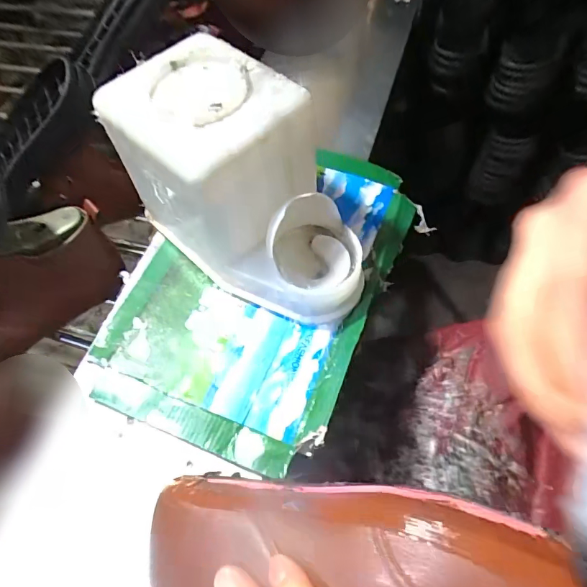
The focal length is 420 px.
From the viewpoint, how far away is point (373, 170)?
51.8 centimetres

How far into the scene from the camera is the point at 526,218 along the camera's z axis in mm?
197

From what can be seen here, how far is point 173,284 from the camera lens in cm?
45.3

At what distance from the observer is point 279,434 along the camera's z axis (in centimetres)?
36.5

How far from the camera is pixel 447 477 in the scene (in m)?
0.423

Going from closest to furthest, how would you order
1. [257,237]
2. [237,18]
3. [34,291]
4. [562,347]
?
[562,347]
[257,237]
[34,291]
[237,18]

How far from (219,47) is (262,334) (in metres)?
0.263

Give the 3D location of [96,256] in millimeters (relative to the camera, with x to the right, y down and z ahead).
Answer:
(-215, -40, 462)

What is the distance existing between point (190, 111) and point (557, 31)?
75.9 centimetres

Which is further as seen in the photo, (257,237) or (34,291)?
(34,291)

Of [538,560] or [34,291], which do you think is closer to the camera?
[538,560]

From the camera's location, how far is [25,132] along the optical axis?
0.470 meters

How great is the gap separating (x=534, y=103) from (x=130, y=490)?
32.05 inches

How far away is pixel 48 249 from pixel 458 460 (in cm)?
45.2

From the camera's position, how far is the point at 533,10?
32.47 inches

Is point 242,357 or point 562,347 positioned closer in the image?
point 562,347

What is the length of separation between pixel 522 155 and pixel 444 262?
0.433m

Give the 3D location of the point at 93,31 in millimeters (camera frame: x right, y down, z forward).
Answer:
(-270, -354, 573)

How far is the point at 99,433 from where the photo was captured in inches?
15.14

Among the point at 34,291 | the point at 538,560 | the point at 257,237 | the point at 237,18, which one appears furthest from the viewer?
the point at 237,18

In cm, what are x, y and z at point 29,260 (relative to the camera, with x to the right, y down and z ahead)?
(-25.9, -3.3, 41.6)

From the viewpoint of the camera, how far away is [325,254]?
16.36 inches

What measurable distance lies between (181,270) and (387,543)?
340 millimetres
